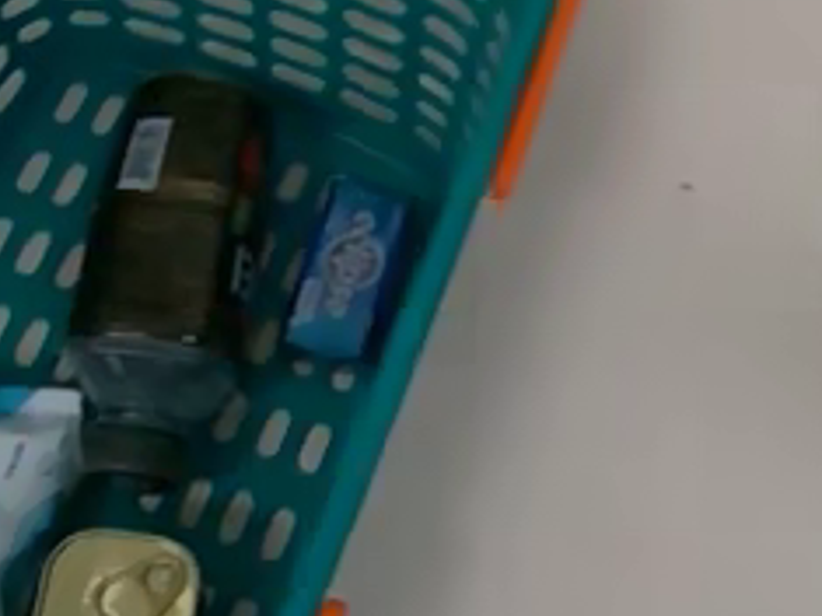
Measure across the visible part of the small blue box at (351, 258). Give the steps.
True size: about 7.7 cm
Edges: (322, 359), (371, 191)
Apparent size = sqrt((371 - 322)^2 + (359 - 191)^2) = 175 px
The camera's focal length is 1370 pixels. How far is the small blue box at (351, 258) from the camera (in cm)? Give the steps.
Distance from the camera = focal length * true size / apparent size = 1370 * 7.7 / 175 = 60.3 cm
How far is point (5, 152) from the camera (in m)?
0.600
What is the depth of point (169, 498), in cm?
54.2
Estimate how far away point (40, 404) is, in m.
0.526
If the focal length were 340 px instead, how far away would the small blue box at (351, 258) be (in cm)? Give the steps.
Distance from the camera = focal length * true size / apparent size = 340 * 7.7 / 175 = 15.0 cm
